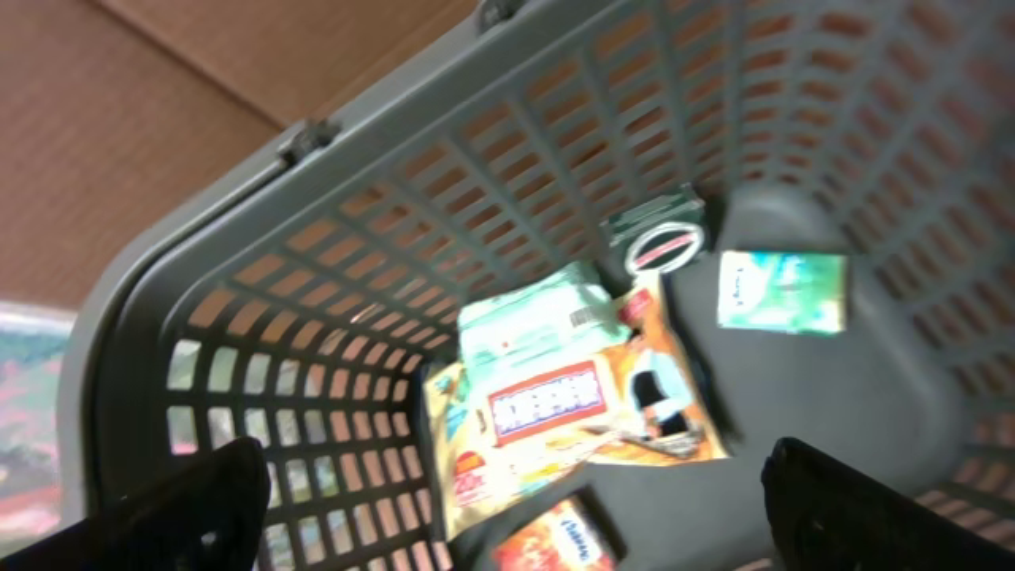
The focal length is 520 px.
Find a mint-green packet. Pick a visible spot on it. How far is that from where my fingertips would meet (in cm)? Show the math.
Where the fingertips would meet: at (506, 468), depth ≈ 9.5 cm
Mint-green packet: at (781, 286), depth ≈ 34.5 cm
Forward = object depth − fingertip depth = 34.5 − 9.5 = 25.0 cm
Right of the fingertips ≈ 18.2 cm
Down from the fingertips ≈ -3.4 cm
Total distance = √(forward² + right² + down²) = √(25.0² + 18.2² + (-3.4)²) = 31.1 cm
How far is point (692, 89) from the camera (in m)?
0.273
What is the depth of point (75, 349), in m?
0.246
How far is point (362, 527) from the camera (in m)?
0.338
